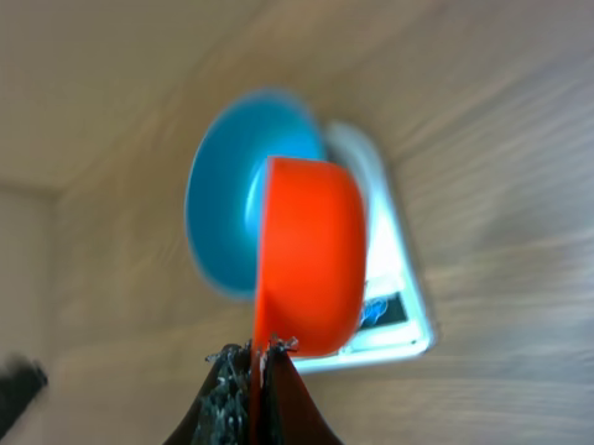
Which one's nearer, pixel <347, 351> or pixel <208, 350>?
Comparing pixel <347, 351> and pixel <208, 350>, the smaller distance from the camera belongs to pixel <347, 351>.
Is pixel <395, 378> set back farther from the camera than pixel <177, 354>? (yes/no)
no
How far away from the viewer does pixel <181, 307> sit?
From where the picture was taken, pixel <181, 307> is about 0.539 meters away.
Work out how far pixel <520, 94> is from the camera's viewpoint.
The camera is separated from pixel <520, 94> by 0.299 meters.
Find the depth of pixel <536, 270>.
The photo places pixel <536, 270> at a depth of 0.281 meters.
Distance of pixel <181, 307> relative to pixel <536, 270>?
Going straight from pixel <536, 270> to pixel <181, 307> covers 0.419 meters.
